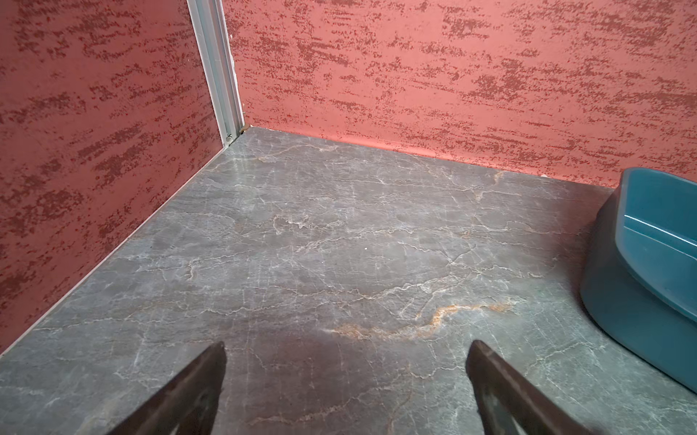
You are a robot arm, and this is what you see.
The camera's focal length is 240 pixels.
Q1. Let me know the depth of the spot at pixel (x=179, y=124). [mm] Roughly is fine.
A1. 359 millimetres.

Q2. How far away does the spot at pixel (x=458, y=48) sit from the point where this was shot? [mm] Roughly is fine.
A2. 340 millimetres.

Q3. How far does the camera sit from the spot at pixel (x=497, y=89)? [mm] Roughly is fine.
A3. 362 millimetres.

